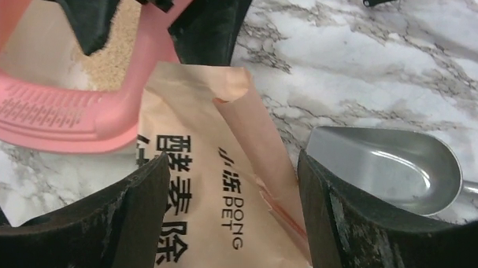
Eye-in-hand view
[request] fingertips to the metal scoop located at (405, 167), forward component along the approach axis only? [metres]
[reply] Approximately 0.085 metres.
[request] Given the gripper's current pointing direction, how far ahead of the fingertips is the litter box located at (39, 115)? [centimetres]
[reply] Approximately 14.2 centimetres.
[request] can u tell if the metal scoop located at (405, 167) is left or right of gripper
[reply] Right.
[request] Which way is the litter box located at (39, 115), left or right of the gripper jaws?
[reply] Left.
